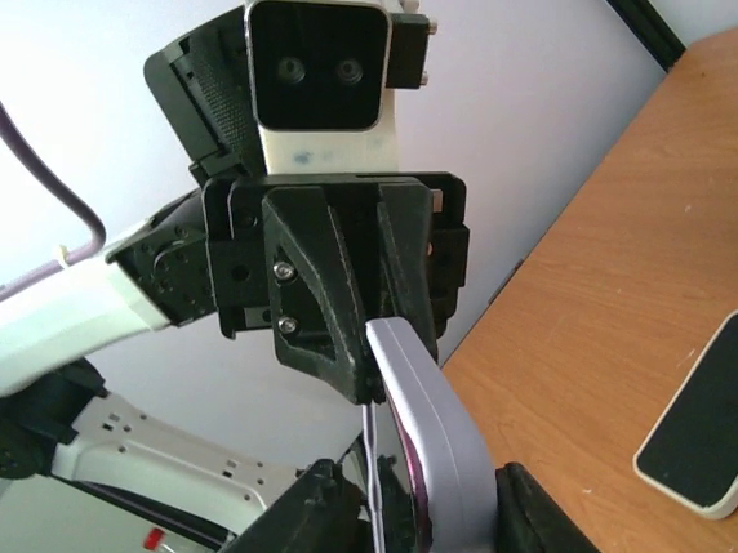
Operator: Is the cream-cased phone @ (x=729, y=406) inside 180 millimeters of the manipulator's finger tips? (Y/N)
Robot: N
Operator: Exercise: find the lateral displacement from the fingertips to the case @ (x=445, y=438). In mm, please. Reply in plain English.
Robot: It's 4 millimeters to the right.
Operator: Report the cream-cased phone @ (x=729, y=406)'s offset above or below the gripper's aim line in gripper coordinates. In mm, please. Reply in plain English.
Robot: Shift 144 millimeters down.
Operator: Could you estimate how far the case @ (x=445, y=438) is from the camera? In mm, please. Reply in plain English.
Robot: I'd estimate 82 millimeters.
